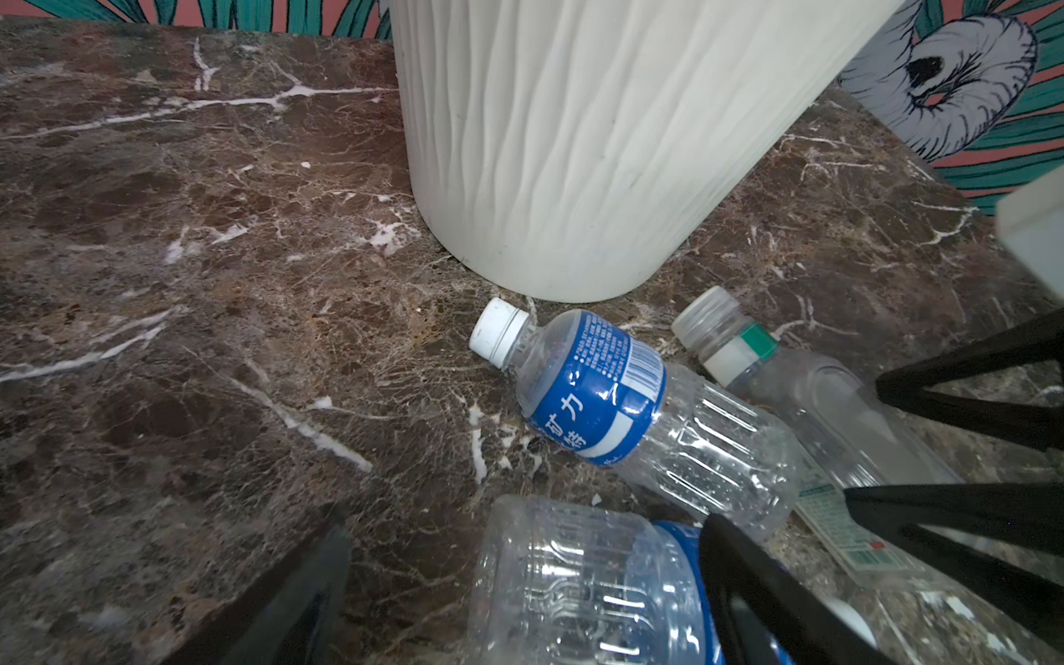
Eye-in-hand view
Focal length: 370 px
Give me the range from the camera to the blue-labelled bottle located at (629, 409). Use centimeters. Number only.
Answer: 16.2
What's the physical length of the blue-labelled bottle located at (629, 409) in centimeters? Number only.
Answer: 15.8
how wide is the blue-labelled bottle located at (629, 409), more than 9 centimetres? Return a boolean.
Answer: False
